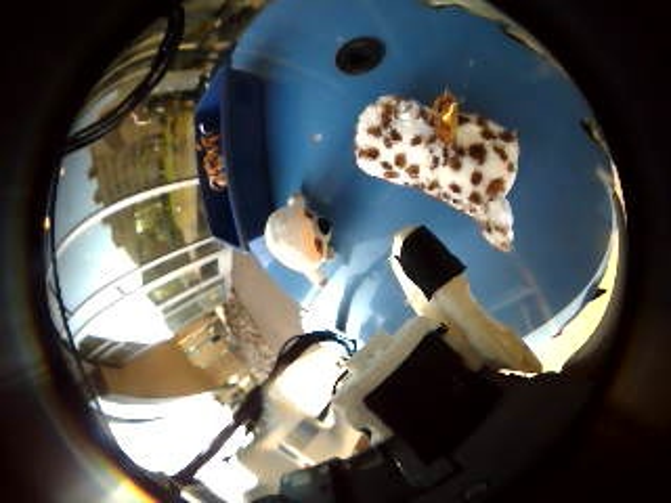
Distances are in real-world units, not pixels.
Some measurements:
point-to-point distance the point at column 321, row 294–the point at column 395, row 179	288 millimetres.
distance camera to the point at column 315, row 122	207 millimetres.
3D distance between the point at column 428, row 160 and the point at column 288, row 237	156 millimetres.
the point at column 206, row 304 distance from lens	3286 millimetres.
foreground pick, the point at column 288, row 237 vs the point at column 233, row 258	The point at column 288, row 237.
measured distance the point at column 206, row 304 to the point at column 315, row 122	4816 millimetres.
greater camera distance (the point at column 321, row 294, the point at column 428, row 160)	The point at column 321, row 294.
